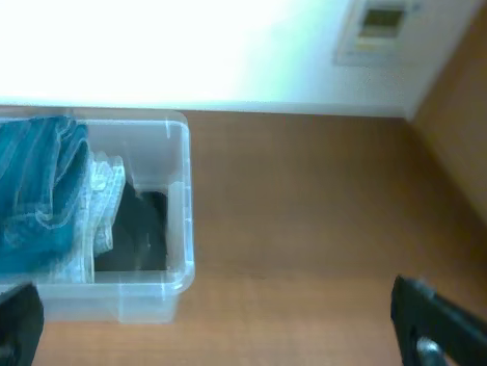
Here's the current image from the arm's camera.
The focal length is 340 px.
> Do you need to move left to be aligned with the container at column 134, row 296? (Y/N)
Y
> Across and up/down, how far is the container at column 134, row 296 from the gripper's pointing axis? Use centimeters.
6.8 centimeters left, then 17.5 centimeters down
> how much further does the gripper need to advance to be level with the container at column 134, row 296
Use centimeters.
18.2 centimeters
